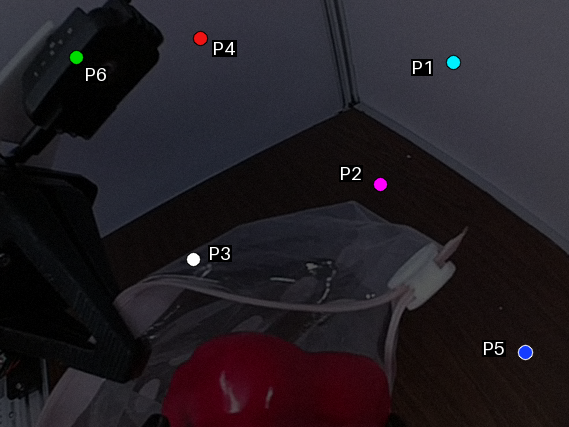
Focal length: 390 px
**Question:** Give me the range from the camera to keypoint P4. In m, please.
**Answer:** 0.62

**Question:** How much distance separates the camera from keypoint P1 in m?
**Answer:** 0.52

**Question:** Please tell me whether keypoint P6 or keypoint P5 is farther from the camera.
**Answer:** keypoint P5

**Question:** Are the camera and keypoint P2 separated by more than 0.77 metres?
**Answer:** no

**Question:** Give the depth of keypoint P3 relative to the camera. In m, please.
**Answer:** 0.57

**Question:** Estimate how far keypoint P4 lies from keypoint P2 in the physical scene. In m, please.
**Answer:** 0.39

